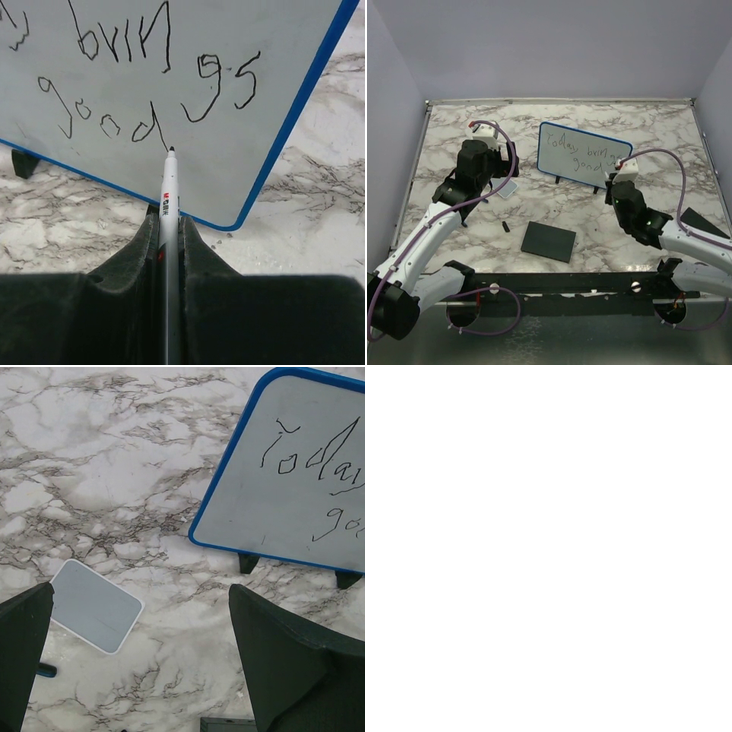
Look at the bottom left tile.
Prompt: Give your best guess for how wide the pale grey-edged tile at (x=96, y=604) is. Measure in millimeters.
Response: Around 68 millimeters.

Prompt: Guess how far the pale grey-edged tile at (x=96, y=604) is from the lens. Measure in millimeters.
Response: Around 327 millimeters.

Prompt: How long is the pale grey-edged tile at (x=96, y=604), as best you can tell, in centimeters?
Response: Around 10.3 centimeters.

